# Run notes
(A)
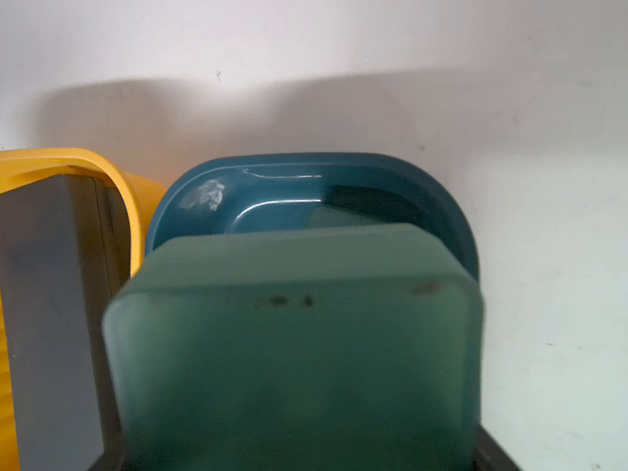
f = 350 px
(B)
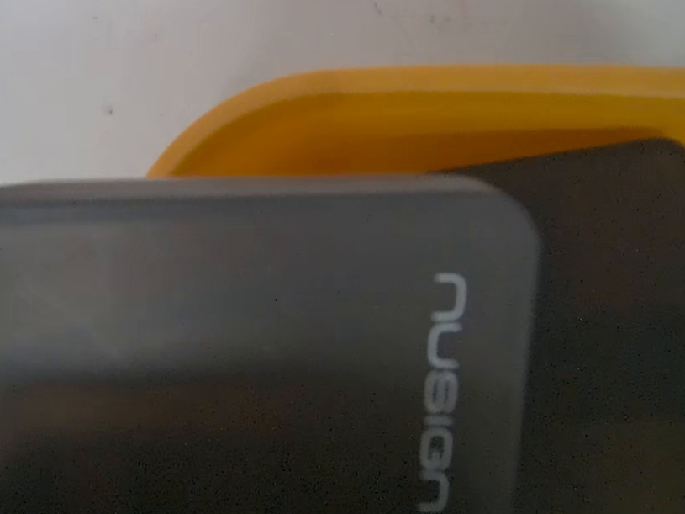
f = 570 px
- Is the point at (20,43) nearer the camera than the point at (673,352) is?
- No
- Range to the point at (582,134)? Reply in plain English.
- About 12.8 cm from the camera.
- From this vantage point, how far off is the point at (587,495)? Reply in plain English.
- The camera is 11.7 cm from the point at (587,495).
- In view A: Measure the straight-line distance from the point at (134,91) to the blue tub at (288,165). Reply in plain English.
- approx 16.8 cm
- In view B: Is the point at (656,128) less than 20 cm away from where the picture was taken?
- Yes
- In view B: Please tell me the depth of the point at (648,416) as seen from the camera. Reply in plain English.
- The camera is 11.9 cm from the point at (648,416).
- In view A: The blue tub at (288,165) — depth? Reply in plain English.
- It's about 17.1 cm away.
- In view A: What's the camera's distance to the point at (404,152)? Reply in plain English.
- Approximately 22.0 cm.
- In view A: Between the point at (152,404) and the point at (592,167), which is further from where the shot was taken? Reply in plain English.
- The point at (592,167).
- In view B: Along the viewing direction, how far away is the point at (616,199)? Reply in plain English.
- It's about 12.5 cm away.
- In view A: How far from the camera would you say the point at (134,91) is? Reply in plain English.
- Roughly 25.9 cm.
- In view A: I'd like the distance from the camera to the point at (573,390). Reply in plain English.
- About 20.5 cm from the camera.
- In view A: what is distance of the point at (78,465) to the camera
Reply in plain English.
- Around 20.4 cm.
